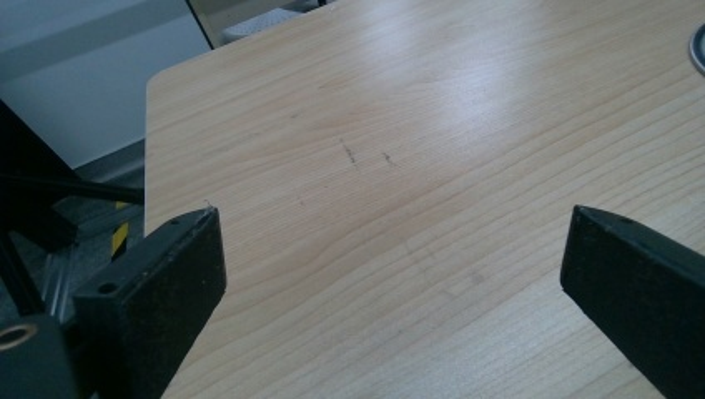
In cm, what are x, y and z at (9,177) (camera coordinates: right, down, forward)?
(-93.5, -6.2, 97.5)

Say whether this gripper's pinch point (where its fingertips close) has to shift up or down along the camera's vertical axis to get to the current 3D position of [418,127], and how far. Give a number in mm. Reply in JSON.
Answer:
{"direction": "up", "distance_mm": 59}

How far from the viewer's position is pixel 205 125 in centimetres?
32.0

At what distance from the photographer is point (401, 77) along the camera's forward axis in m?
0.302

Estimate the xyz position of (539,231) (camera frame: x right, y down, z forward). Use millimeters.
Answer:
(94, 16, 181)

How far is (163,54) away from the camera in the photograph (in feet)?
3.920

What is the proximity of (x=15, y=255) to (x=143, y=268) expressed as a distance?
1.251m

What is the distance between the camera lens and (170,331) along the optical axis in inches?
2.79

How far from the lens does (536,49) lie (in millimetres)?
286

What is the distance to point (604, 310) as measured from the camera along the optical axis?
3.16 inches

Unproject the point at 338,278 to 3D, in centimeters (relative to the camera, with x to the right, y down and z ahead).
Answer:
(-0.8, 4.1, 19.0)

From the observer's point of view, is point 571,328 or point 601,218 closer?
point 601,218

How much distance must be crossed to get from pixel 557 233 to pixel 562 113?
0.096m

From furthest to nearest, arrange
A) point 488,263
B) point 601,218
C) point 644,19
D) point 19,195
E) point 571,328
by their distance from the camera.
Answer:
point 19,195 > point 644,19 > point 488,263 > point 571,328 > point 601,218

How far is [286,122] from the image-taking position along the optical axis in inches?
11.66

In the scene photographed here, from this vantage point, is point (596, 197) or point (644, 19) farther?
point (644, 19)

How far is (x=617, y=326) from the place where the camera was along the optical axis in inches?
3.01

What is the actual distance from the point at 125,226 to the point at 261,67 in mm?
1023

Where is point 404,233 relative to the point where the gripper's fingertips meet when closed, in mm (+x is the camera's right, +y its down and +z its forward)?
(19, 11, 85)

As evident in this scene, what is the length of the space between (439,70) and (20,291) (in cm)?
120.7

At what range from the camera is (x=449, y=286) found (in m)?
0.173

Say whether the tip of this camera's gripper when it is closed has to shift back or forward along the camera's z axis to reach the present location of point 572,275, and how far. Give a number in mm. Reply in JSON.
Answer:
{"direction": "back", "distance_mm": 24}

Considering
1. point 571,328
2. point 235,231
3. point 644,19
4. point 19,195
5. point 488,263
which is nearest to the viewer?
point 571,328

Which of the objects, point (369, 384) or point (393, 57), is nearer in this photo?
point (369, 384)

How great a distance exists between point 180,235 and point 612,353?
0.161 meters

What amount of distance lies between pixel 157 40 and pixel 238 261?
4.077ft

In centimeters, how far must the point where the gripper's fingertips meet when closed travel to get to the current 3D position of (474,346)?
8.0
